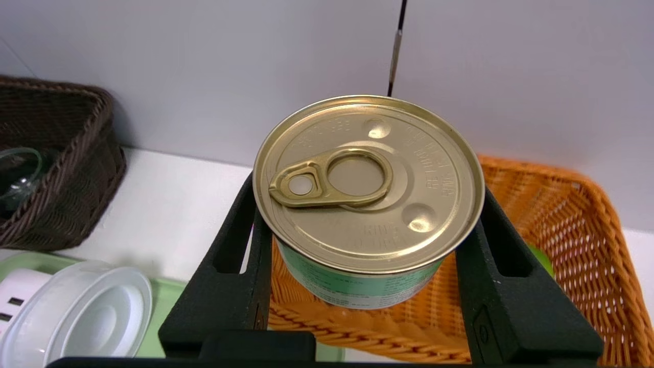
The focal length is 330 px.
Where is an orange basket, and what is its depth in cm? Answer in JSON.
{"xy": [557, 207], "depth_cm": 33.2}
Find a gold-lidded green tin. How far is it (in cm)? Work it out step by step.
Location: (369, 175)
Edge pixels: (292, 274), (429, 112)
Size in pixels = √((429 − 292)² + (274 − 112)²) = 212 px
True size ≈ 7.8 cm
Depth = focal length × true size / size in pixels = 330 × 7.8 / 212 = 12.1 cm
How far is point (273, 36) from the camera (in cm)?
27.5
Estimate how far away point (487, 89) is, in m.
0.28
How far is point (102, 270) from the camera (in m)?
0.27
